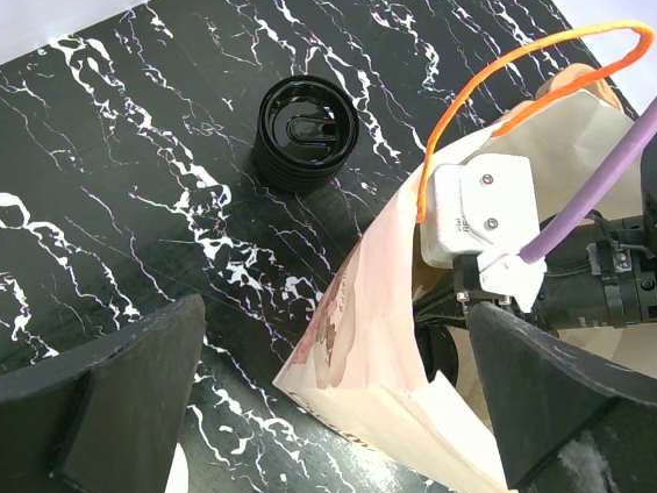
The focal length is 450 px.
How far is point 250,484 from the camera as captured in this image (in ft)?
1.294

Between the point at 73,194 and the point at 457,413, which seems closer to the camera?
the point at 457,413

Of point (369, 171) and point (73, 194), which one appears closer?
point (73, 194)

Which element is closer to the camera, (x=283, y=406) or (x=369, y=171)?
(x=283, y=406)

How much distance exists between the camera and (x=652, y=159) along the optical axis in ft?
0.557

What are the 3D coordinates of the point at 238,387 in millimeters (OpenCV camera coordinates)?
(-80, 128, 410)

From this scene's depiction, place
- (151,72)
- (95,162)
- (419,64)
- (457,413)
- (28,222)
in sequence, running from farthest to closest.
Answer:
(419,64), (151,72), (95,162), (28,222), (457,413)

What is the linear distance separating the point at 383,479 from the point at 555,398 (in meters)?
0.390

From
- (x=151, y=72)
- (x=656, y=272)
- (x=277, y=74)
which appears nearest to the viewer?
(x=656, y=272)

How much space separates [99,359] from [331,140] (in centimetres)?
35.3

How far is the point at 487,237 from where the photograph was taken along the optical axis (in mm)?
186

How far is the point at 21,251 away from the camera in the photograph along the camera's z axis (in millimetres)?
383

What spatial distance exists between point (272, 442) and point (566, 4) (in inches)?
28.41

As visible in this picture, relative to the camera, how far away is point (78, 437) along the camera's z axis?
0.078m

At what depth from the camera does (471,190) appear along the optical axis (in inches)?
7.60

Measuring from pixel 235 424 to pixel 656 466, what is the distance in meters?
0.386

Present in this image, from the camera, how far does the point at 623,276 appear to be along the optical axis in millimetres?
213

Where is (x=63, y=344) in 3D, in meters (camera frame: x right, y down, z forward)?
(-0.218, 0.081, 0.377)

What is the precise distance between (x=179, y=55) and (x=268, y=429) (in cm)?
37.5

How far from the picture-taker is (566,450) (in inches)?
3.36

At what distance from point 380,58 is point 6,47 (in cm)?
37.0

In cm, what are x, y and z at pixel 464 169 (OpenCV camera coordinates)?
(6.0, -3.4, 19.9)

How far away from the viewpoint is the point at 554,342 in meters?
0.104
